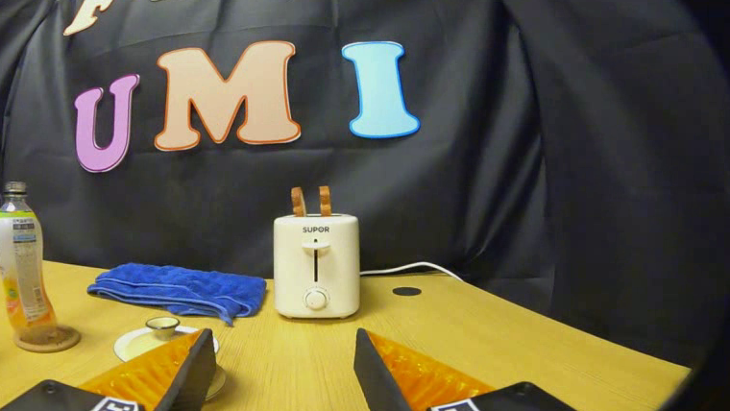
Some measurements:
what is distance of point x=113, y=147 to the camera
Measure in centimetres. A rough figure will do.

The depth is 64 cm.

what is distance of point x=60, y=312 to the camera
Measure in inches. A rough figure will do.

11 in from the camera.

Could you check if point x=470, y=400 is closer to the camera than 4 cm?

no

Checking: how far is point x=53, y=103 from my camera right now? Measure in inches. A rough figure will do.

I'd say 23 in.

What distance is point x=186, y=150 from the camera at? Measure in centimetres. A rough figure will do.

Estimated at 67 cm.

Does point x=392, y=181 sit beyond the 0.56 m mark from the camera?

yes

